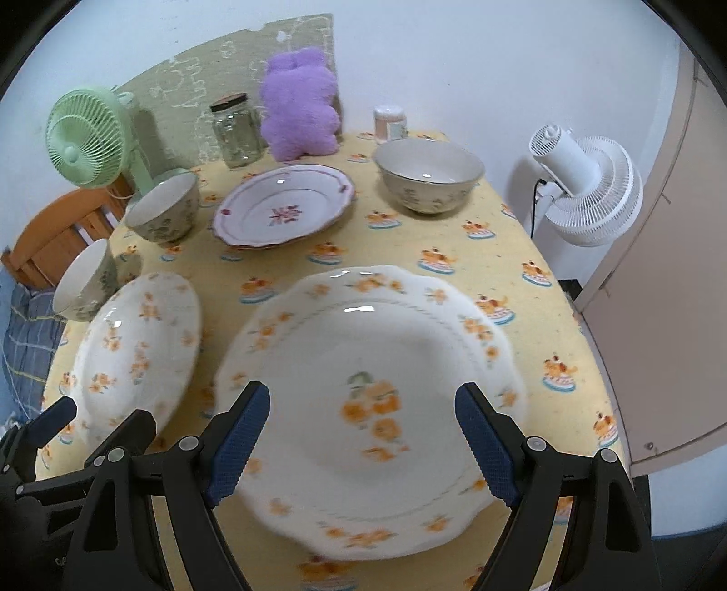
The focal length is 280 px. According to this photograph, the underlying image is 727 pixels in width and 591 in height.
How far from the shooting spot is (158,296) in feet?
0.800

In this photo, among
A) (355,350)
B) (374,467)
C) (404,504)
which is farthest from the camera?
(355,350)

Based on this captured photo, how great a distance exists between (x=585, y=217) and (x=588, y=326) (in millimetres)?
879

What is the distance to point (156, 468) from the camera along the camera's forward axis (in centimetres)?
5.7

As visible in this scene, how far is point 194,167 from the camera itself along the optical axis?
1.613 ft

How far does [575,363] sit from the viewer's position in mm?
204

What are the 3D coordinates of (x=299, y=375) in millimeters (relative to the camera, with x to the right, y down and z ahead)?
(-48, 50, 210)

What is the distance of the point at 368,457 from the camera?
0.174m

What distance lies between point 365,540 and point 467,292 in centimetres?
22.4

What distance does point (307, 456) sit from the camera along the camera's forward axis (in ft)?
0.567

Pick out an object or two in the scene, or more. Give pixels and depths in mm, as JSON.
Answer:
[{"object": "yellow worktop", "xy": [522, 254], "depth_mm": 284}, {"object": "red-trimmed plate", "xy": [284, 211], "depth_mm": 337}, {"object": "scalloped plate", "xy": [373, 400], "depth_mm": 197}]

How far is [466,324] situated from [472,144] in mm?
554

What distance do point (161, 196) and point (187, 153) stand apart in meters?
0.246

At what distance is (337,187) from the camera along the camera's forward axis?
0.326 metres

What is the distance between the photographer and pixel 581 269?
3.209 ft

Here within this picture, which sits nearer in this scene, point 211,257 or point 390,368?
point 390,368

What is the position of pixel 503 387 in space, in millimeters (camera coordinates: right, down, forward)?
(99, 53, 173)

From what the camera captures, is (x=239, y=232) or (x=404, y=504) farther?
(x=239, y=232)
